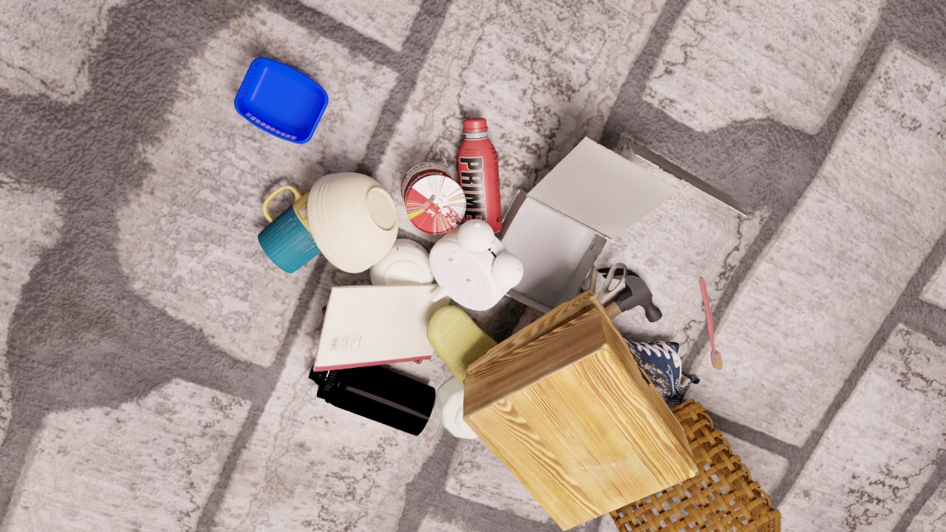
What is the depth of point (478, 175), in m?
1.010
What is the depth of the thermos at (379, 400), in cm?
111.2
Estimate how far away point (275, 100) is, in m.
0.938
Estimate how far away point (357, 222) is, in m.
0.944
